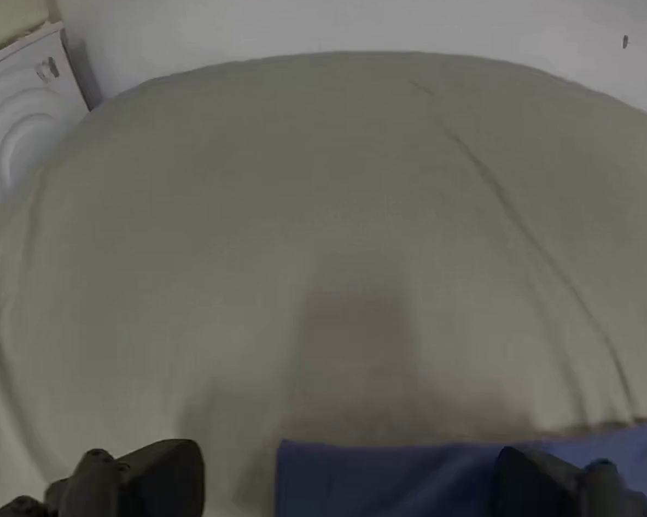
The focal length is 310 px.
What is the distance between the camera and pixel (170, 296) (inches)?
Depth: 6.5 in.
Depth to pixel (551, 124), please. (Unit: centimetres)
Estimated at 29.5 cm.
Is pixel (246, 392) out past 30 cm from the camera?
no
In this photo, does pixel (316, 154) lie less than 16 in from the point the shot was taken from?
yes
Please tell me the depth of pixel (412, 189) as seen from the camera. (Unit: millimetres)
Pixel (412, 189) sits about 201 mm away.
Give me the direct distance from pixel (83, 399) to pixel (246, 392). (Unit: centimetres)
I get 10.4 cm.
